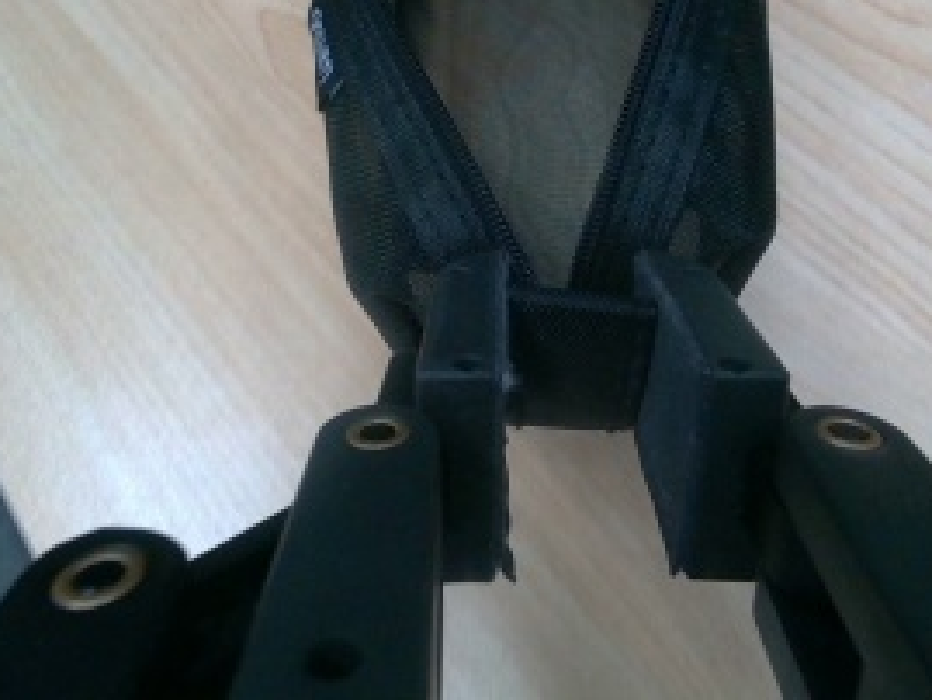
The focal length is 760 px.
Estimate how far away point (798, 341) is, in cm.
16.7
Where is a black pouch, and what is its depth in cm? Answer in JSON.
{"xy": [542, 64], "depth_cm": 21.7}
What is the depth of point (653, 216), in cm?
10.1
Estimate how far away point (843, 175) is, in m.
0.19
